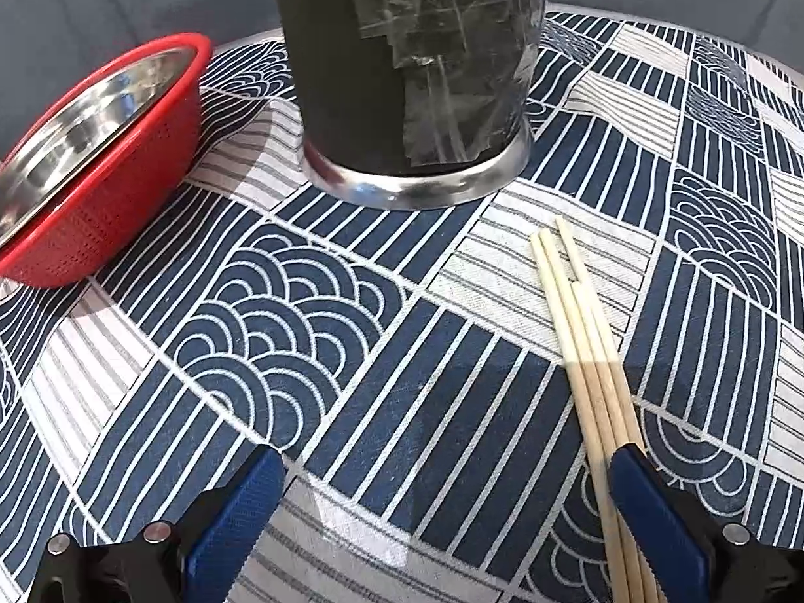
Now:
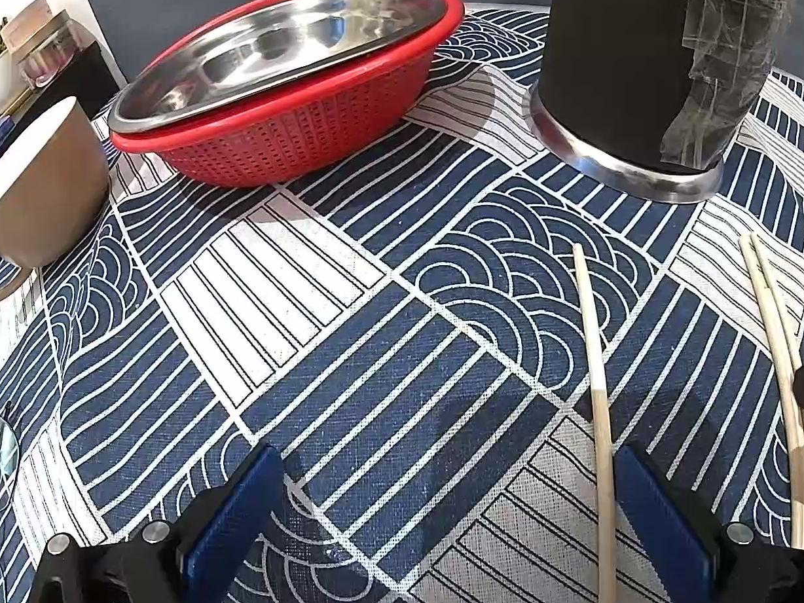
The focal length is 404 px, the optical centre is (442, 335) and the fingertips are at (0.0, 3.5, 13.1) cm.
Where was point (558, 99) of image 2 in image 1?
[310, 126]
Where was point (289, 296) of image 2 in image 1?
[94, 385]
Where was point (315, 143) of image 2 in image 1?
[106, 231]
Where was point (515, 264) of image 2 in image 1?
[253, 323]
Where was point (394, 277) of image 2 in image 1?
[159, 356]
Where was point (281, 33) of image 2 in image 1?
[83, 124]
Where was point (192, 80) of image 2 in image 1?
[18, 195]
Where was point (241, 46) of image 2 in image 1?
[55, 148]
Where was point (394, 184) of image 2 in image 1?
[168, 258]
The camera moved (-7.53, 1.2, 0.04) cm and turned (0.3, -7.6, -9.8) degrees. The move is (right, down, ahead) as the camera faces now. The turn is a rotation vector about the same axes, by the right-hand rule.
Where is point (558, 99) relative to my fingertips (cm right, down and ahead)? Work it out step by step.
Match in image 1: (310, 126)
Lens distortion: too large to triangulate
Depth by eye ≈ 15.7 cm
Right of the camera ≈ 5.3 cm
Down from the camera ≈ -10.9 cm
From the fingertips = (right, down, depth) − fingertips = (5.3, -10.9, 15.7) − (0.0, 3.5, 13.1) = (5.3, -14.4, 2.6) cm
If I closed now, would that point be between the fingertips? no
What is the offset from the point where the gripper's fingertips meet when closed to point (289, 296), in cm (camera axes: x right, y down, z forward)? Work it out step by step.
Match in image 1: (94, 385)
Lens distortion: too large to triangulate
Depth by eye ≈ 14.0 cm
Right of the camera ≈ -5.6 cm
Down from the camera ≈ -1.4 cm
From the fingertips = (right, down, depth) − fingertips = (-5.6, -1.4, 14.0) − (0.0, 3.5, 13.1) = (-5.6, -4.9, 0.9) cm
If I closed now, would that point be between the fingertips? no
